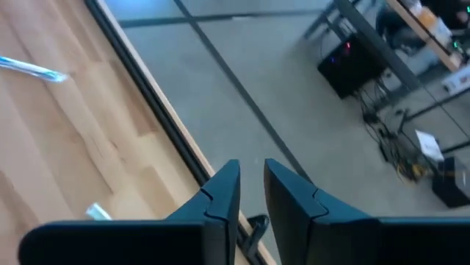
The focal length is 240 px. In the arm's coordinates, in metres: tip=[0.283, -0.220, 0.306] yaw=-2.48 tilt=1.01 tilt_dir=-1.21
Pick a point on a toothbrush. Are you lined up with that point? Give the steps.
Toothbrush: pixel (48, 74)
Going straight down, the gripper lands at: (149, 252)
Offset right in the picture ≈ -0.217 m
Offset up in the picture ≈ 0.254 m
Picture right, in the arm's axes = (cos(yaw), sin(yaw)) = (cos(-2.48), sin(-2.48)) = (-0.789, -0.614)
Picture up, in the arm's axes = (-sin(yaw), cos(yaw)) = (0.614, -0.789)
Move = offset right × picture right + offset up × picture up = -0.217 × (-0.789, -0.614) + 0.254 × (0.614, -0.789) = (0.327, -0.067) m
Target = tip + move = (0.283, -0.220) + (0.327, -0.067) = (0.610, -0.287) m
Distance to move = √(0.327² + (-0.067)²) = 0.334 m
Lined up (within 0.02 m)? 0.334 ≥ 0.02, so no
